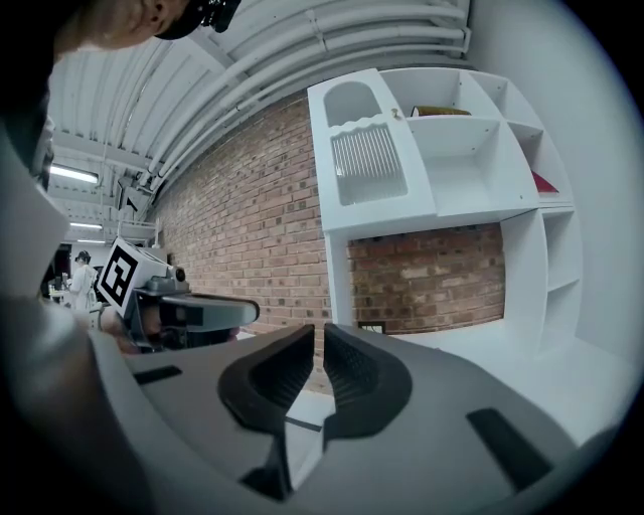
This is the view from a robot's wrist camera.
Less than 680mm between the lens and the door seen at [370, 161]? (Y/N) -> Y
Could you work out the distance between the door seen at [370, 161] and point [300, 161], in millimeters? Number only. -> 575
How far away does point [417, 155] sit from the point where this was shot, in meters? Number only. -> 0.327
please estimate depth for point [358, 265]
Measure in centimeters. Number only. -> 68.4
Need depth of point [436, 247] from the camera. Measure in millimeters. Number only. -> 571
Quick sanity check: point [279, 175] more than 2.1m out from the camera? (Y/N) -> N
